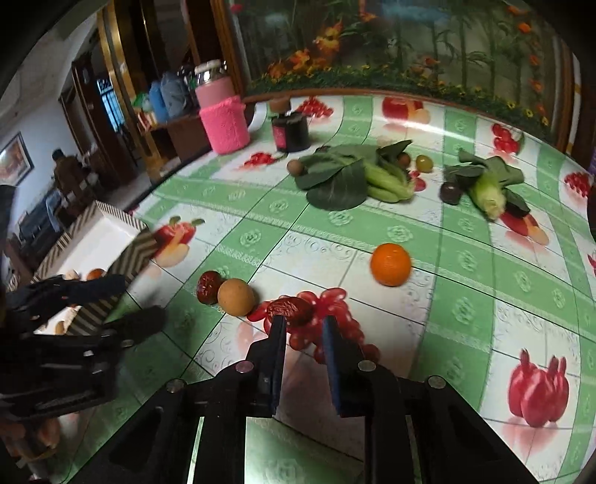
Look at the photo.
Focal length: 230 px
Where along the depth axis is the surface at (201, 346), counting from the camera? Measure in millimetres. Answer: 150 millimetres
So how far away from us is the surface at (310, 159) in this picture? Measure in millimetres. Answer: 253 millimetres
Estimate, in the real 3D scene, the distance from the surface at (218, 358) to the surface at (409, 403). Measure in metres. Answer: 0.125 metres
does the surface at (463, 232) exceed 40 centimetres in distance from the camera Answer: Nope
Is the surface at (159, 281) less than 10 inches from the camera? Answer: Yep
